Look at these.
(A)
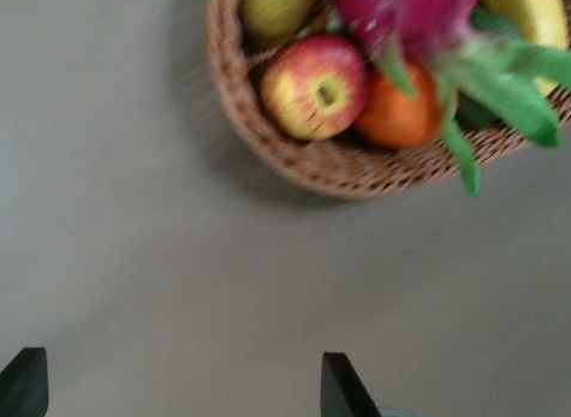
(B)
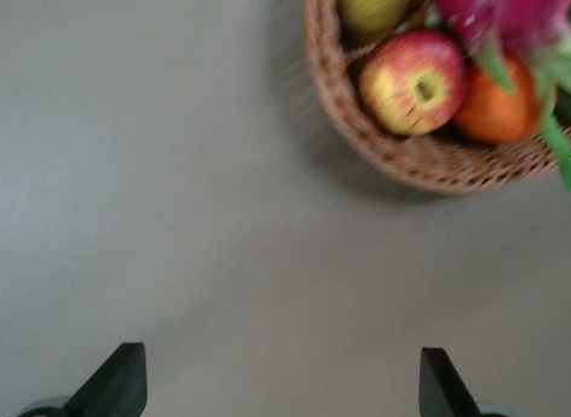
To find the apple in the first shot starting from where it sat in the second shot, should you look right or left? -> left
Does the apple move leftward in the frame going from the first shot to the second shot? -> no
